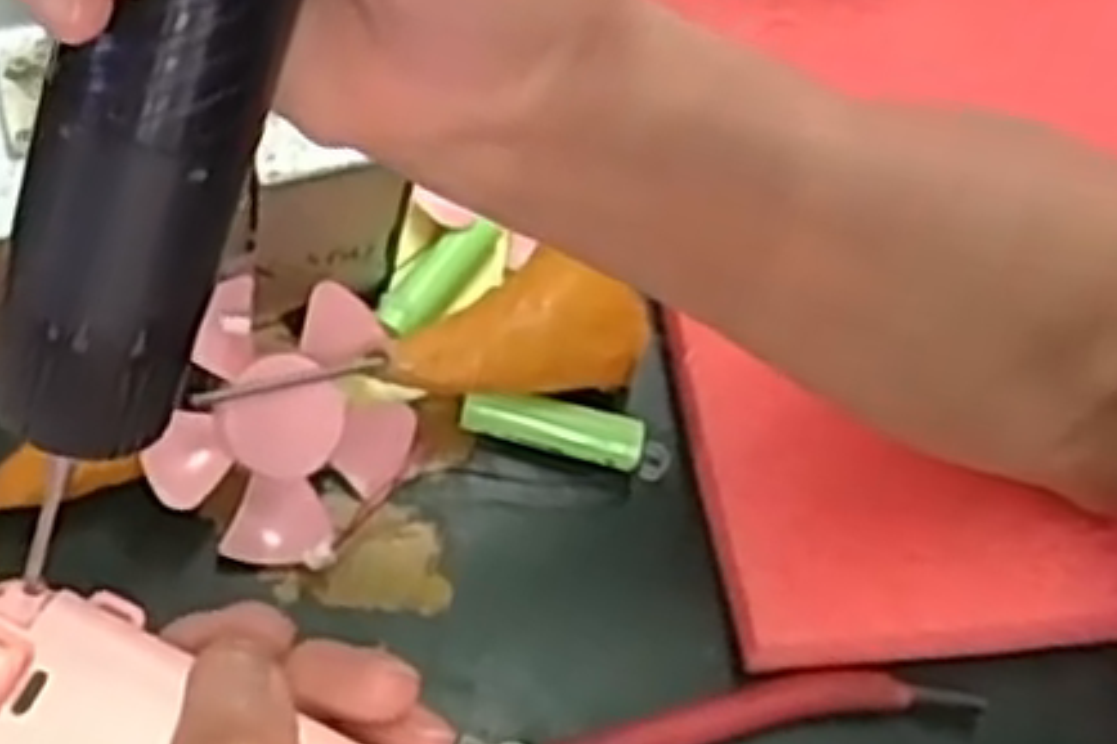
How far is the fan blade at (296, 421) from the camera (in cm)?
40.6
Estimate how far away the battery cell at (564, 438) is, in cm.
41.6
